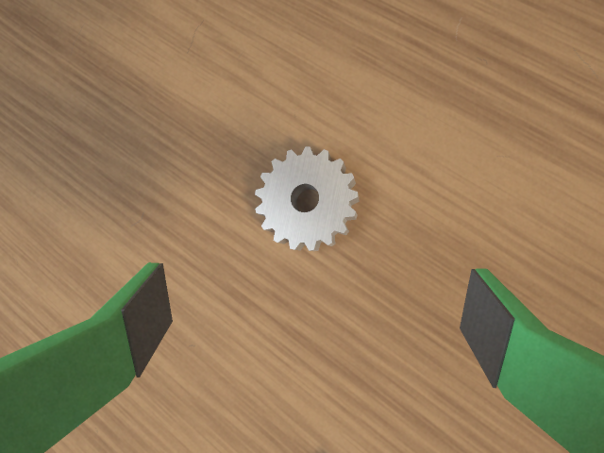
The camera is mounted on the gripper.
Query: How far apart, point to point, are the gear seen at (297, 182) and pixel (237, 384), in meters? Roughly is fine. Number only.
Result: 0.12
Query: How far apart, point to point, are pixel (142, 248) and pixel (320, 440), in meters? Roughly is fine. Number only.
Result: 0.15
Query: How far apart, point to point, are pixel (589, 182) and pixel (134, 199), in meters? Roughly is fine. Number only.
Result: 0.25
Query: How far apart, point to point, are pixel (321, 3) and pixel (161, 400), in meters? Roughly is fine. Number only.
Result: 0.25
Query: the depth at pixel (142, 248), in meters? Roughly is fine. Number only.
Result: 0.22
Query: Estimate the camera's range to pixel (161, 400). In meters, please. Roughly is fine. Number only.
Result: 0.21
